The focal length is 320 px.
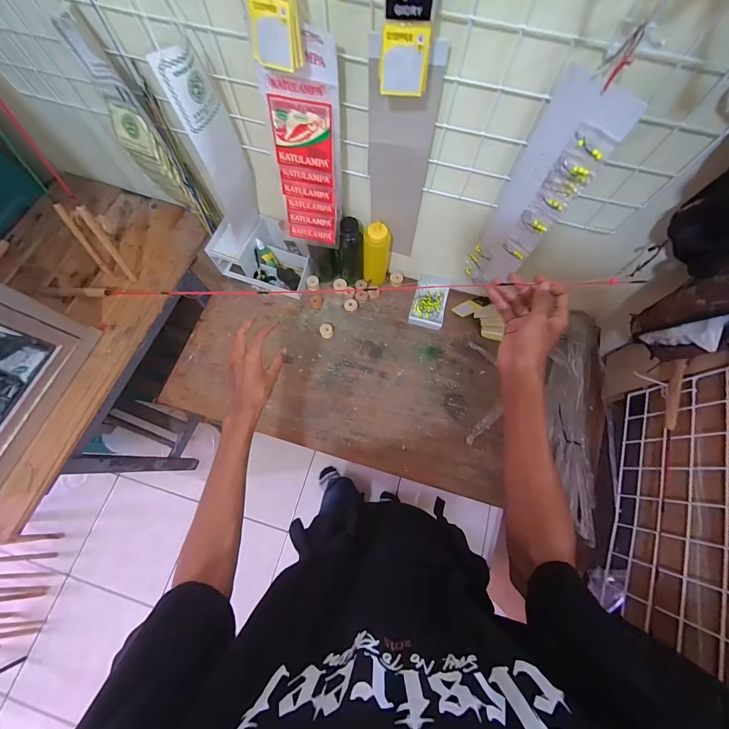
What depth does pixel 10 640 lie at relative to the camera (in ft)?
3.913

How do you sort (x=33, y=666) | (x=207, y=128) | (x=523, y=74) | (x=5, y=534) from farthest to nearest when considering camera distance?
(x=33, y=666), (x=5, y=534), (x=207, y=128), (x=523, y=74)

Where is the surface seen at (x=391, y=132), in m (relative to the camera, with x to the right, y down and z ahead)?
(0.041, -0.360, 0.492)

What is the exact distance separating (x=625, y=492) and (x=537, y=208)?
625mm

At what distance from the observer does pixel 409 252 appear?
2.485ft

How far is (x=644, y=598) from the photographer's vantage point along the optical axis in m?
0.547

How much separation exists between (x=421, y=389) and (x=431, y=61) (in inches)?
22.61

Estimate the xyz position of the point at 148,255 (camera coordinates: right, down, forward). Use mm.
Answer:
(-525, -264, 770)

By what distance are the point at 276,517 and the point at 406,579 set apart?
113.6 centimetres

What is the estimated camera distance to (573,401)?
0.703m

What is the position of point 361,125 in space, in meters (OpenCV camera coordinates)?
(-0.006, -0.394, 0.522)

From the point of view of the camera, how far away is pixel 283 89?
461mm

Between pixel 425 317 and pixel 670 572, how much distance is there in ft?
2.142

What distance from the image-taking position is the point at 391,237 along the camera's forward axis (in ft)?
2.347

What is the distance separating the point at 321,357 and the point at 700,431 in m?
0.752

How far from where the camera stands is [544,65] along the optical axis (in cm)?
37.8

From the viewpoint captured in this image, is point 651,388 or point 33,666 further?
point 33,666

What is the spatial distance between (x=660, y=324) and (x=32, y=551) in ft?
7.201

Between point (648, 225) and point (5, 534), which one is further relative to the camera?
point (5, 534)

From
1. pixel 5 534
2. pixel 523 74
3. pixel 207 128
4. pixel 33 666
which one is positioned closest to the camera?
pixel 523 74

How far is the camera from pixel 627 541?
62.8 centimetres

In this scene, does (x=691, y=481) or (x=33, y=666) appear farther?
(x=33, y=666)

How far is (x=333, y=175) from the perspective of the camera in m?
0.557
